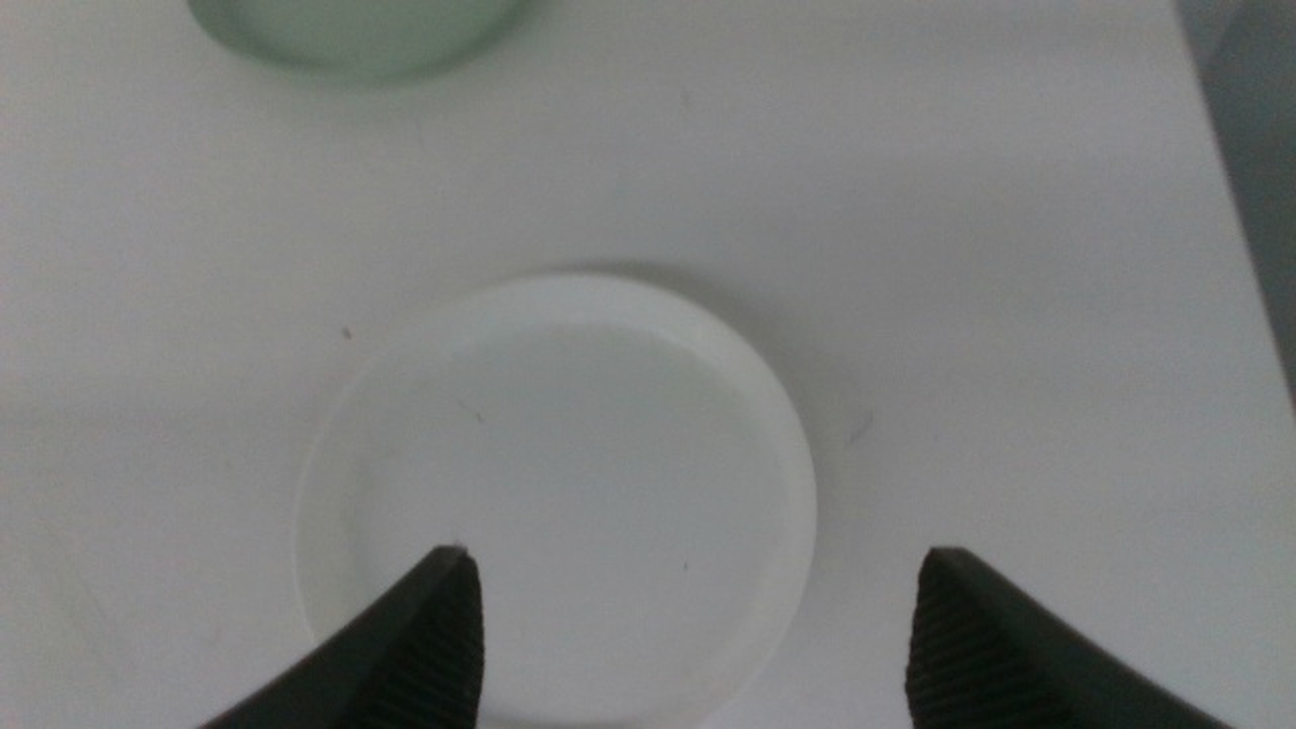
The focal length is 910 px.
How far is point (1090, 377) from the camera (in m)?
0.344
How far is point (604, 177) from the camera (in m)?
0.407
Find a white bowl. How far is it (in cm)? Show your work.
Position in the image: (557, 497)
Opposite edges: (296, 501), (815, 501)
Size in pixels = 815 - 296 = 519 px
Actual size ≈ 18.7 cm
Depth = focal length × actual size / size in pixels = 910 × 18.7 / 519 = 32.8 cm
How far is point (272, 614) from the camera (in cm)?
33.2
